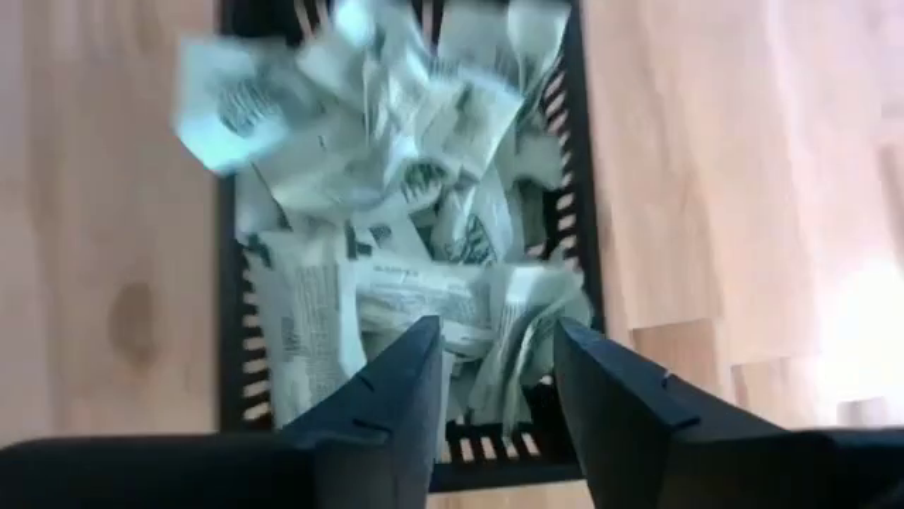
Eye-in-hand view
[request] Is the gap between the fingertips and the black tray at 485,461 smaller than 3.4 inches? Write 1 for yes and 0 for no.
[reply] 1
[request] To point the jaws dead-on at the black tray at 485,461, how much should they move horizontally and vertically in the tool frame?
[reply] left by 0.1 inches; down by 2.0 inches
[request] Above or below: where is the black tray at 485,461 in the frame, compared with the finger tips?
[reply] below
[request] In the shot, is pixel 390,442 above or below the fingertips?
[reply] below
